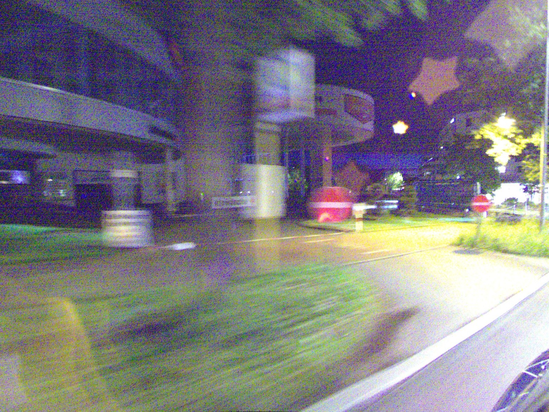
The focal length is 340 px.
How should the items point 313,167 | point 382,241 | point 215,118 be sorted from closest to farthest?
point 215,118 → point 382,241 → point 313,167

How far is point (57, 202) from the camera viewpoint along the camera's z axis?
32672 millimetres

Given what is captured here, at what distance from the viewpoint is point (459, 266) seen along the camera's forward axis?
7923 mm

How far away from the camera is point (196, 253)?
7758mm

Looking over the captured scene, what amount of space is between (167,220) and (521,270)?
1723cm

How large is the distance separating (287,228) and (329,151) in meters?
55.6

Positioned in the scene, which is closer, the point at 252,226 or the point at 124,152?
the point at 124,152

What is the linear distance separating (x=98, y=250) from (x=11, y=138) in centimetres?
2295

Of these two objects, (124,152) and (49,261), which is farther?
(124,152)

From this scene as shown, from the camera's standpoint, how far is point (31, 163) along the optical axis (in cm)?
3239

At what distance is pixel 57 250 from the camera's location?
7.06m

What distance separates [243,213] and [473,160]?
5649cm

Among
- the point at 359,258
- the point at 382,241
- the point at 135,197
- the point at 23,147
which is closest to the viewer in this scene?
the point at 359,258

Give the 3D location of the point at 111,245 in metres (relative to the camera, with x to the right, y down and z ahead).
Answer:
(-3.96, 0.91, 8.10)

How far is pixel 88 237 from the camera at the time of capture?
332 inches

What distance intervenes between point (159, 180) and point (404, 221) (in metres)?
30.0

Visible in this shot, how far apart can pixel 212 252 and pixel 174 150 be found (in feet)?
70.6

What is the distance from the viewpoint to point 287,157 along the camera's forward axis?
7448cm

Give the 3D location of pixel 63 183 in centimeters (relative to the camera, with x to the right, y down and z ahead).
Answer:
(-2094, -211, 3285)

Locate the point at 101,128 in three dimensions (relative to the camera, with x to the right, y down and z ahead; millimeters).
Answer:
(-8708, -3723, 16693)

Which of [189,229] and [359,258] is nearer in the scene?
[359,258]

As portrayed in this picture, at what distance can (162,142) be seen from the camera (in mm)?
22704

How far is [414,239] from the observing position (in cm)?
1203
